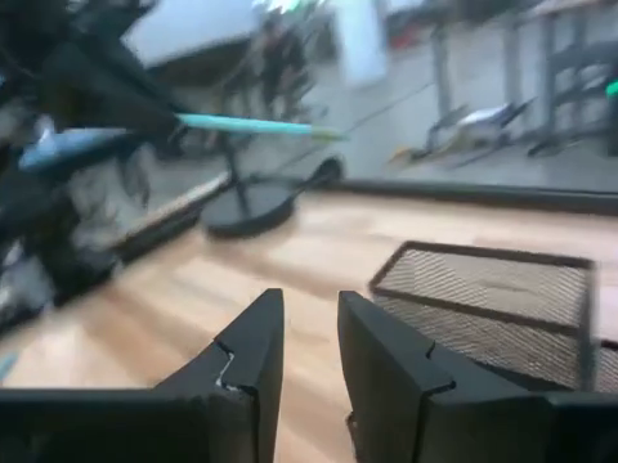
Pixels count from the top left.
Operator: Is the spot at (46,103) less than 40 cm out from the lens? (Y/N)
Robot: Y.
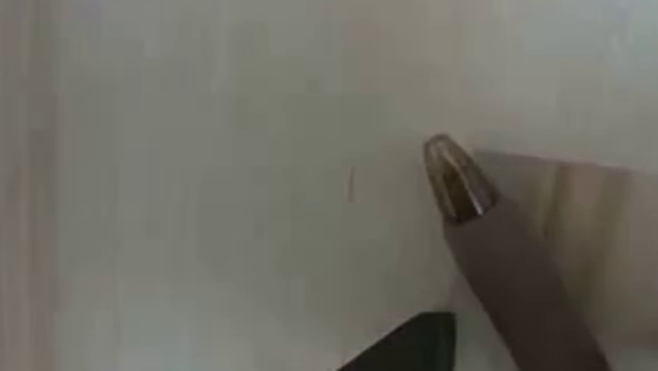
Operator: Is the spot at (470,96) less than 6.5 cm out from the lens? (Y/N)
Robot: N.
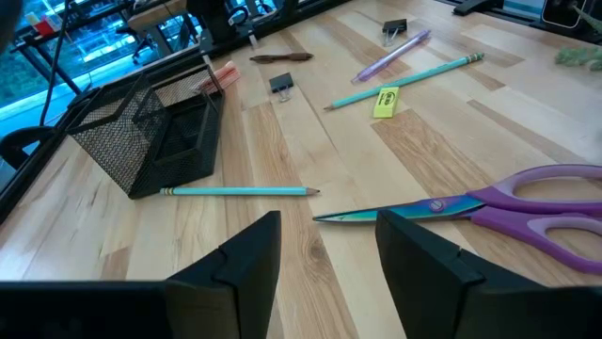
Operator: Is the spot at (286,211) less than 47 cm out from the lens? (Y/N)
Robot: Y.
